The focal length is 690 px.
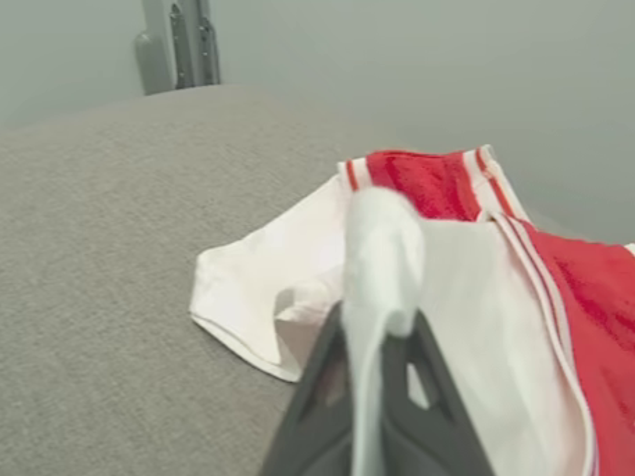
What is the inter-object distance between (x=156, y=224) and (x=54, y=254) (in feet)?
0.17

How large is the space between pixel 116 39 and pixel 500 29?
0.59 meters

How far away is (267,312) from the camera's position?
0.949ft

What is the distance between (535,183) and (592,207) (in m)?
0.07

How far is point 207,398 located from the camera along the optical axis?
26.7 centimetres

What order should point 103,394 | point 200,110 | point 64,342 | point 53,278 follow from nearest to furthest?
point 103,394 → point 64,342 → point 53,278 → point 200,110

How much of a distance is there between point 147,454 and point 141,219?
0.16 meters

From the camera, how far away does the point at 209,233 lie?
0.36m

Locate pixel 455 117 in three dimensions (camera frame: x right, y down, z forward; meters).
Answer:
(0.157, -0.137, 0.780)

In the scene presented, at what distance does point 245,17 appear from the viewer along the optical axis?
1036mm

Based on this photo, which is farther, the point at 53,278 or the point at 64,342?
the point at 53,278

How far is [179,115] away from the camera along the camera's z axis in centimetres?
50.0

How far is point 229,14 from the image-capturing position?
3.487 feet

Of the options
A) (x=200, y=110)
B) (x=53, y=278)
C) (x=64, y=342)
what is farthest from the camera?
(x=200, y=110)

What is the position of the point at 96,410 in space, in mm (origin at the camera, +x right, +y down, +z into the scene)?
(-85, 67, 266)

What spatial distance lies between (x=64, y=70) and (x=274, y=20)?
0.998 ft

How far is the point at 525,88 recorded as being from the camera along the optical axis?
0.69m

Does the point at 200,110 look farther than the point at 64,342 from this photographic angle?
Yes

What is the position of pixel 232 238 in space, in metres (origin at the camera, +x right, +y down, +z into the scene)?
(-0.044, 0.000, 0.359)

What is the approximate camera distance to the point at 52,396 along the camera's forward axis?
0.897ft

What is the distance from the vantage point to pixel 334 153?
452 millimetres

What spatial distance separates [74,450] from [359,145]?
0.930 ft
